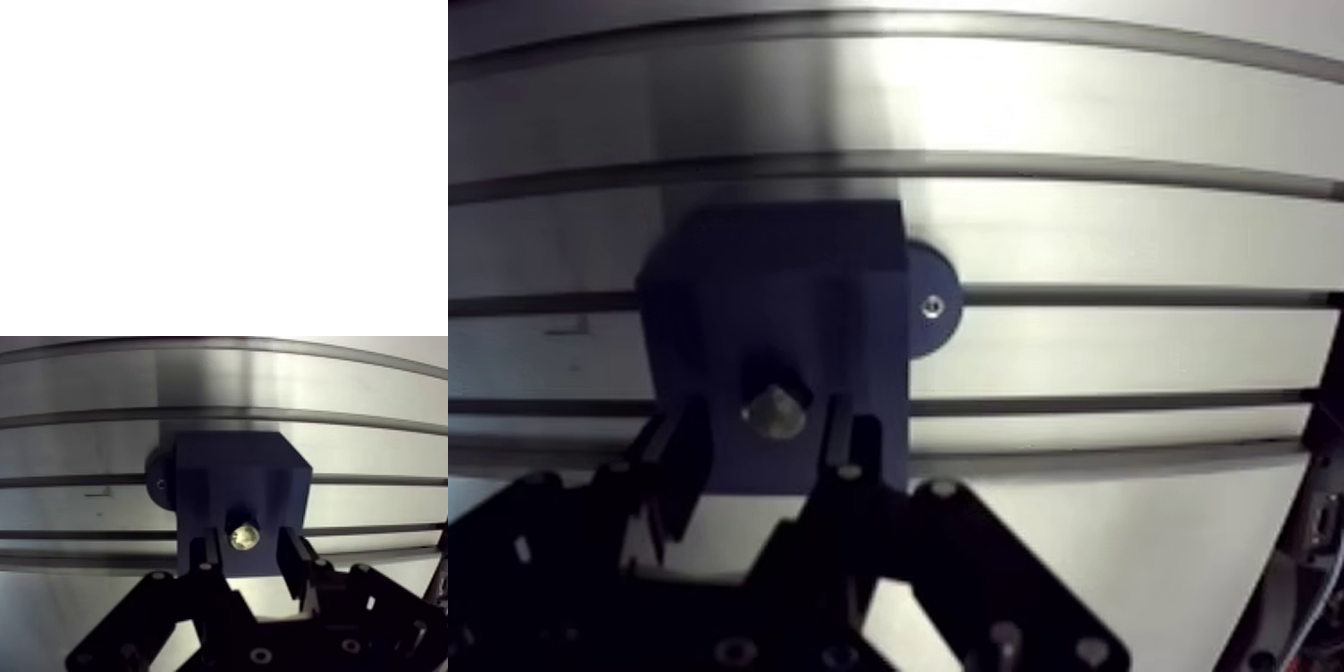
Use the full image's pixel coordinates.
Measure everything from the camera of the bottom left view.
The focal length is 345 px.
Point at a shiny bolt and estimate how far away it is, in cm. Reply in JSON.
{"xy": [243, 536], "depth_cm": 18.0}
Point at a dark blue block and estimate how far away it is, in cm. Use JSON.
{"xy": [241, 479], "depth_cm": 17.5}
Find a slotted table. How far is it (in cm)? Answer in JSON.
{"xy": [35, 443], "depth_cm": 23.7}
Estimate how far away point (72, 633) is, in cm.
31.8
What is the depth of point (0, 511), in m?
0.263
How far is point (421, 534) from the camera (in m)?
0.287
